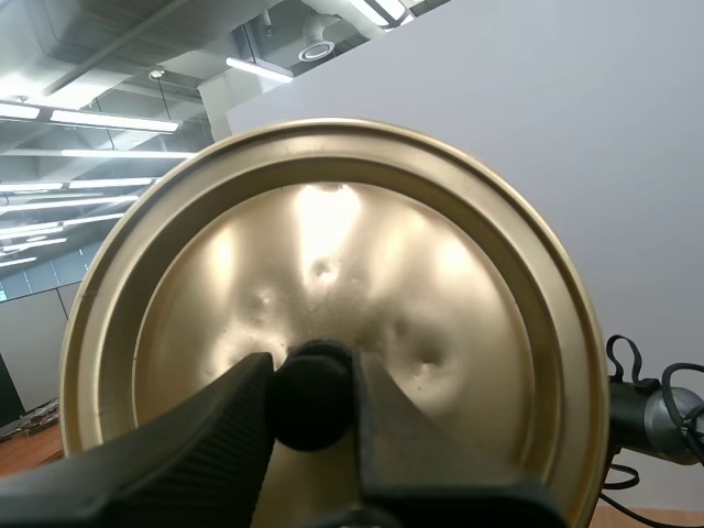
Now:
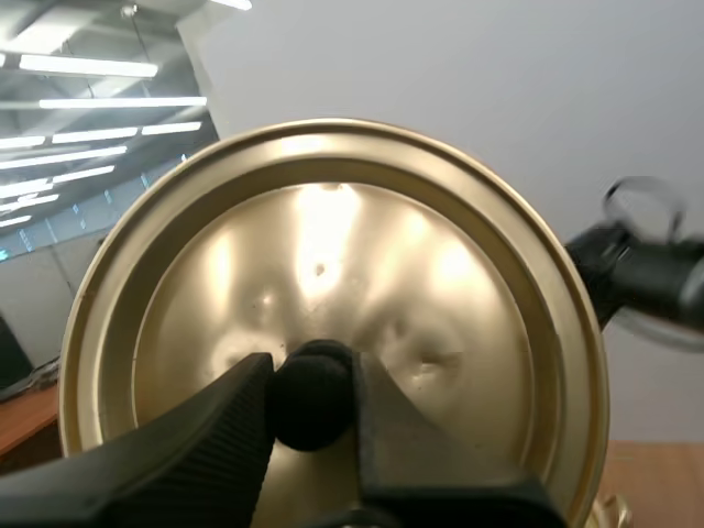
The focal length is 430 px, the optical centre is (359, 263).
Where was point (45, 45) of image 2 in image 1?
[76, 102]
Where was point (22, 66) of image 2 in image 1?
[52, 119]
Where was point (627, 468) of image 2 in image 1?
out of view
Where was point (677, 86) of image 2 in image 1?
[649, 177]
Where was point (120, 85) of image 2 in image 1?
[140, 139]
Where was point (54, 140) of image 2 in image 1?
[70, 185]
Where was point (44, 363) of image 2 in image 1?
[36, 407]
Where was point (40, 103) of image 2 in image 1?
[62, 152]
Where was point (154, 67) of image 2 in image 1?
[174, 124]
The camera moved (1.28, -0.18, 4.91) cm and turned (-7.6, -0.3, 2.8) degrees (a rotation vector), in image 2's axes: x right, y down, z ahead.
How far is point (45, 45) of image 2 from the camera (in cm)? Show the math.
In image 1: (76, 102)
Lens distortion: small
Corrected for the turn = (76, 102) rotated by (7.6, 0.3, -2.8) degrees = (53, 49)
Parallax in x = 53 - 45 = 8 px, too small to triangulate
Depth ≈ 311.9 cm
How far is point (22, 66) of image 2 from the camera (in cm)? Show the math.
In image 1: (52, 119)
Lens distortion: small
Corrected for the turn = (52, 119) rotated by (7.6, 0.3, -2.8) degrees = (31, 69)
Parallax in x = 31 - 22 = 9 px, too small to triangulate
Depth ≈ 308.8 cm
